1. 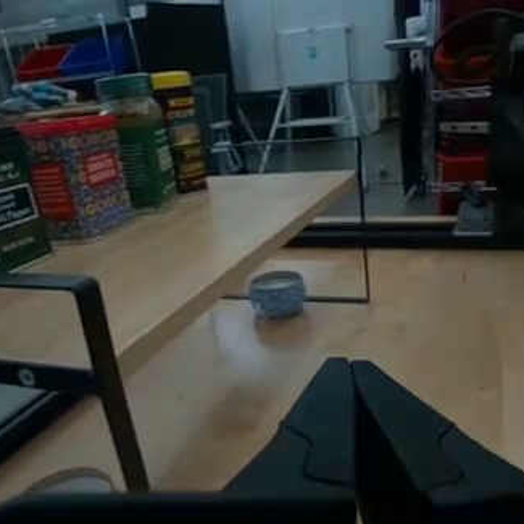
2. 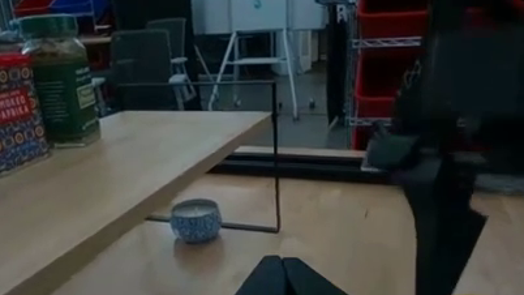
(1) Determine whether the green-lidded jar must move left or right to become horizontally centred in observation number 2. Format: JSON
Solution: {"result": "right"}
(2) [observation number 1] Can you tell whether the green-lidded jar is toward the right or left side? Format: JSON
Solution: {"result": "left"}
